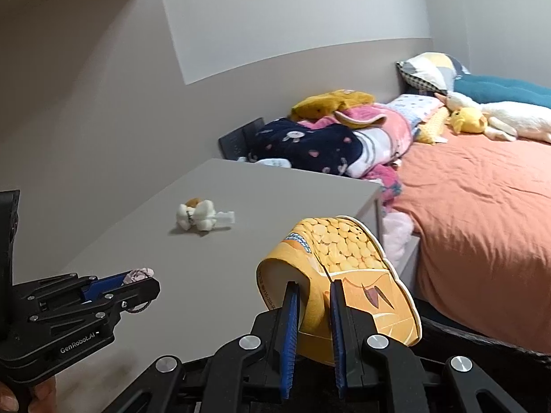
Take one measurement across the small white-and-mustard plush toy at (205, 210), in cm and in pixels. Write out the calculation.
True size ≈ 5.0 cm
Opposite edges: (204, 231), (206, 199)
Apparent size = √((206 − 204)² + (231 − 199)²) = 32 px
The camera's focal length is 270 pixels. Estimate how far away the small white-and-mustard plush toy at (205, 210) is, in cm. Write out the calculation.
Depth = focal length × true size ÷ apparent size = 270 × 5.0 ÷ 32 = 42.2 cm
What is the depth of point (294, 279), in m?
0.124
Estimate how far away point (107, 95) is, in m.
0.423
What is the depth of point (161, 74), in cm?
51.3
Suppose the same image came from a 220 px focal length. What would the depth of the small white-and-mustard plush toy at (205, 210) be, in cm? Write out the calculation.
Depth = focal length × true size ÷ apparent size = 220 × 5.0 ÷ 32 = 34.4 cm
